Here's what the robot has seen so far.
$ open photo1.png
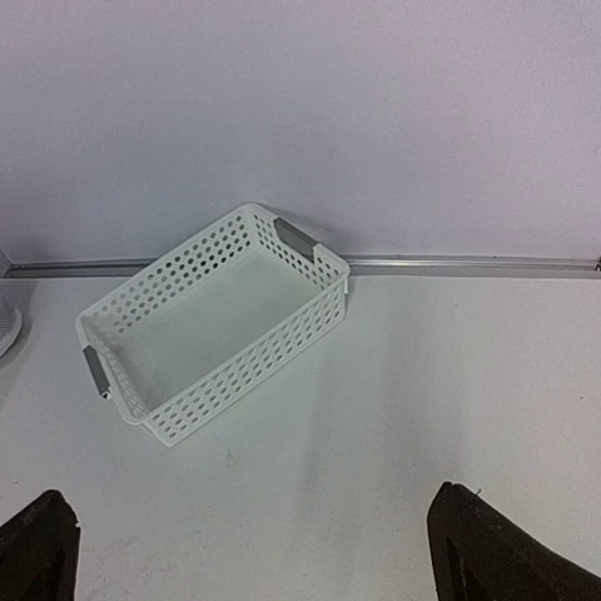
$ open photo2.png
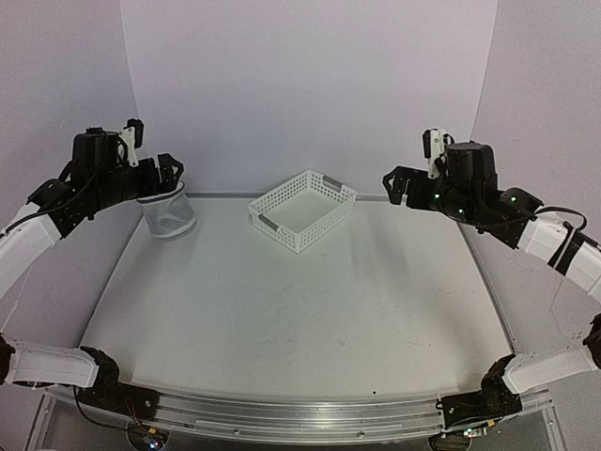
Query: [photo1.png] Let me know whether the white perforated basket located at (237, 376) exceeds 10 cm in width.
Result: Yes
